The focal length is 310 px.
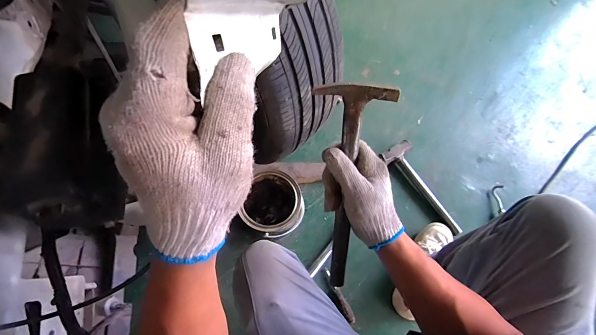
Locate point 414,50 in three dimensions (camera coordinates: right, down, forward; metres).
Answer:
(0.454, -0.454, 1.201)

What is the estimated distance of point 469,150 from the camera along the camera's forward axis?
3.399ft

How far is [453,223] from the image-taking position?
901 mm

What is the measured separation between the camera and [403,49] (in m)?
1.21

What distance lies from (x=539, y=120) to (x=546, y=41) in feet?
1.35

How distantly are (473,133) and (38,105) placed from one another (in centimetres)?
114.9

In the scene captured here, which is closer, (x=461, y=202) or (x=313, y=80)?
(x=313, y=80)

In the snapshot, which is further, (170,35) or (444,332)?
(444,332)

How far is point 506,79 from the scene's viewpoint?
1.16 metres

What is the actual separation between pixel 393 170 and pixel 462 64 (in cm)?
56.4

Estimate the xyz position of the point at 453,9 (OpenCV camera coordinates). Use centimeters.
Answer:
(63.4, -64.4, 126.2)

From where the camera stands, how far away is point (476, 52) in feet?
3.92

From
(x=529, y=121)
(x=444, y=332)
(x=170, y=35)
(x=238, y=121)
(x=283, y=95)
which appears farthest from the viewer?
(x=529, y=121)

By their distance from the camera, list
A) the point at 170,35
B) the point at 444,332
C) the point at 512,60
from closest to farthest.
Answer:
the point at 170,35 → the point at 444,332 → the point at 512,60

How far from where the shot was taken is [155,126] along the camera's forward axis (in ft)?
0.49

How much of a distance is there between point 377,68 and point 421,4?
1.322 ft

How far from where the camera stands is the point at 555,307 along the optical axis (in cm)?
42.6

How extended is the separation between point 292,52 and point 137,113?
1.280 ft

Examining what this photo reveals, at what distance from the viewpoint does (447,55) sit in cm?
118.7

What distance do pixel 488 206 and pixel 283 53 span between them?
2.682 feet

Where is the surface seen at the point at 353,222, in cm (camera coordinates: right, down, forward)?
(6.9, 6.9, 38.6)

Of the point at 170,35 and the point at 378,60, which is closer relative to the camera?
the point at 170,35

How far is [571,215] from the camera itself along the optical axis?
1.441ft
